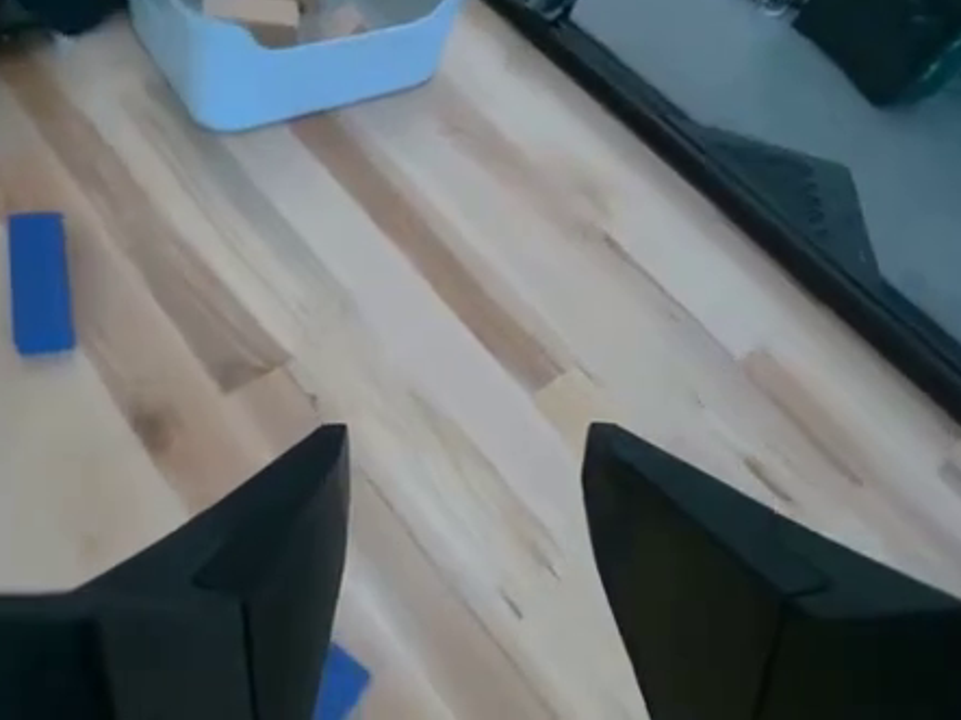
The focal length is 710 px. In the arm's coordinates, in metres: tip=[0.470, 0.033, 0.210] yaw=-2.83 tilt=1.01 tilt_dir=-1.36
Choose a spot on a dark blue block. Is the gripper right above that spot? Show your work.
Dark blue block: at (42, 324)
Going straight down, the gripper lands at: (341, 693)
Error right in the image ≈ -0.148 m
Error up in the image ≈ 0.144 m
Image right, in the arm's axes = (cos(yaw), sin(yaw)) = (cos(-2.83), sin(-2.83)) = (-0.952, -0.307)
Image up, in the arm's axes = (-sin(yaw), cos(yaw)) = (0.307, -0.952)
Move = error right * image right + error up * image up = -0.148 * (-0.952, -0.307) + 0.144 * (0.307, -0.952) = (0.185, -0.092) m
Goal = tip + move = (0.470, 0.033) + (0.185, -0.092) = (0.655, -0.059) m
Length of the move = sqrt(0.185^2 + (-0.092)^2) = 0.207 m
Lined up (within 0.02 m)? 0.207 >= 0.02, so no
